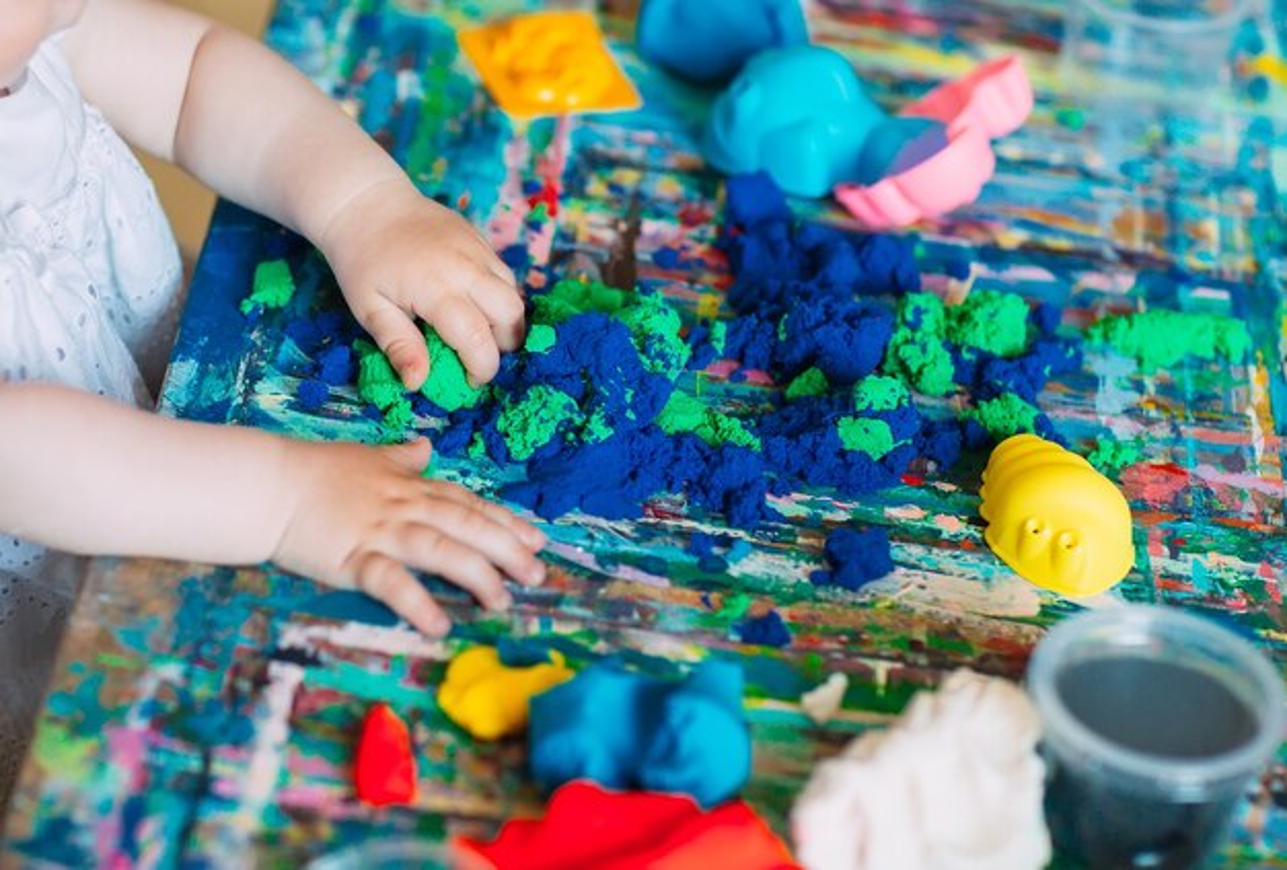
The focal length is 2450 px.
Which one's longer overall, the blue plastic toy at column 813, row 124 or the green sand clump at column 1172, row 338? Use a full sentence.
In the comparison of the blue plastic toy at column 813, row 124 and the green sand clump at column 1172, row 338, the larger is the blue plastic toy.

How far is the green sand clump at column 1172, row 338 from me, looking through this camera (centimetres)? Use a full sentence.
The distance from the camera to the green sand clump at column 1172, row 338 is 96.4 cm.

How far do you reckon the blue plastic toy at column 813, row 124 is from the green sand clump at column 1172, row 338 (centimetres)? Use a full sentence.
As the crow flies, the blue plastic toy at column 813, row 124 to the green sand clump at column 1172, row 338 is 17.2 cm.

